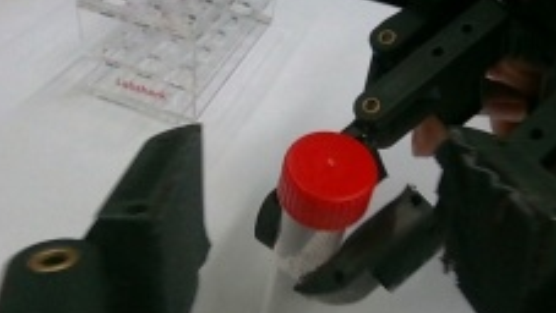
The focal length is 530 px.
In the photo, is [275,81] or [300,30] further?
[300,30]

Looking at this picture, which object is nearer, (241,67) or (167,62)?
(167,62)

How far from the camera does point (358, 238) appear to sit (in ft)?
0.44

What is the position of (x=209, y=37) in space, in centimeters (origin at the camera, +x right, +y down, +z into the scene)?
(-5.2, -9.0, 40.3)

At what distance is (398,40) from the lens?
158 millimetres

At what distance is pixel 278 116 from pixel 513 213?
302mm

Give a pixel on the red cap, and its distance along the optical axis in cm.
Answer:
(326, 179), 11.5 cm

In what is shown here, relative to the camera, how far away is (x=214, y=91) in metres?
0.38

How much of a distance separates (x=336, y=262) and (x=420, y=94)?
0.06 m

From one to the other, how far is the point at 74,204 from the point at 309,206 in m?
0.22

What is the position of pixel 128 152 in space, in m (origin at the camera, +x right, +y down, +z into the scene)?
(-0.094, -0.002, 0.332)

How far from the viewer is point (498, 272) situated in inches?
3.25

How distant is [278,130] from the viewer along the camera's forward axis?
36.5 centimetres

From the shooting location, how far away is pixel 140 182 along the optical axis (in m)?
0.09

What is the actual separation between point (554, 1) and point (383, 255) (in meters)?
0.08

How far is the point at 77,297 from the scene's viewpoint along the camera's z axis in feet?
0.21

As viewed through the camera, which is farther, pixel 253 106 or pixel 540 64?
pixel 253 106

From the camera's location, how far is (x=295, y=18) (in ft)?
1.55
